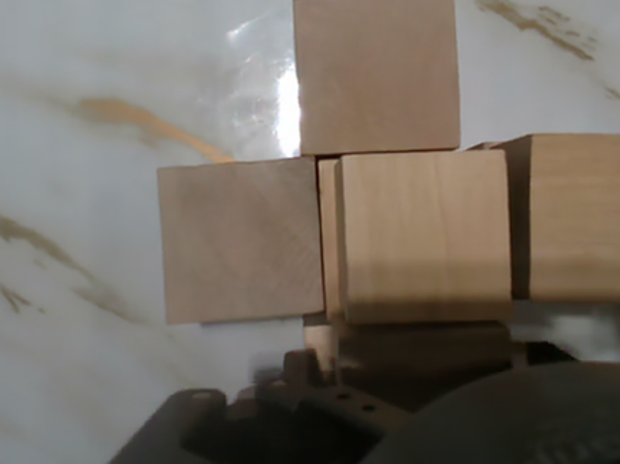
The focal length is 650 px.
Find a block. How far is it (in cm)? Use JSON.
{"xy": [375, 43], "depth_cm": 23.6}
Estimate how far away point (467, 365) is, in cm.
18.7
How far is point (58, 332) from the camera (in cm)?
29.8
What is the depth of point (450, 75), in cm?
23.6
